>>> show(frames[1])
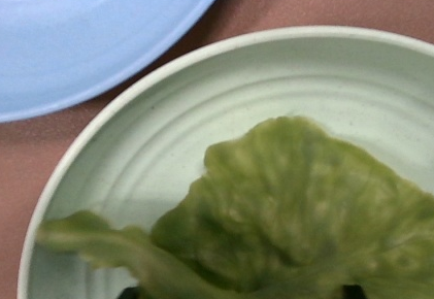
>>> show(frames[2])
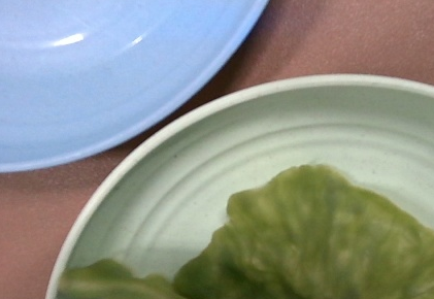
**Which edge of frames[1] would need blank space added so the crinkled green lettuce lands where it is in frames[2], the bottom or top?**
Top

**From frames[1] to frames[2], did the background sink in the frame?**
Yes

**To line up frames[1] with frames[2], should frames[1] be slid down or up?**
Down

